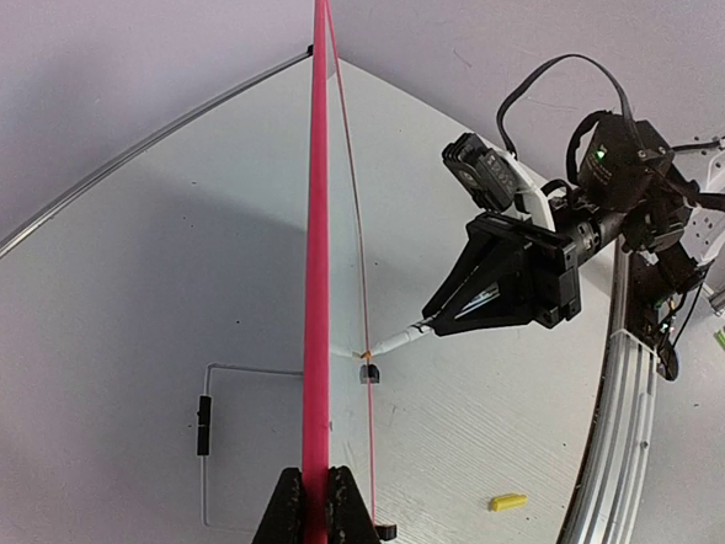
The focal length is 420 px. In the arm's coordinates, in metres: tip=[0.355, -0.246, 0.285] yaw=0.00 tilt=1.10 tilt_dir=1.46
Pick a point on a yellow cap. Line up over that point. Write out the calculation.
Yellow cap: at (512, 500)
Where the gripper would land: (254, 520)
Offset right in the image: about 0.262 m
Offset up in the image: about 0.007 m
Image right, in the arm's axes = (cos(yaw), sin(yaw)) = (cos(0.00), sin(0.00)) = (1.000, 0.000)
Image up, in the arm's axes = (-sin(yaw), cos(yaw)) = (0.000, 1.000)
Move = offset right * image right + offset up * image up = 0.262 * (1.000, 0.000) + 0.007 * (0.000, 1.000) = (0.262, 0.007) m
Target = tip + move = (0.355, -0.246) + (0.262, 0.007) = (0.617, -0.239) m
Distance to move = sqrt(0.262^2 + 0.007^2) = 0.262 m
Lined up before moving (within 0.02 m)? 0.262 >= 0.02, so no
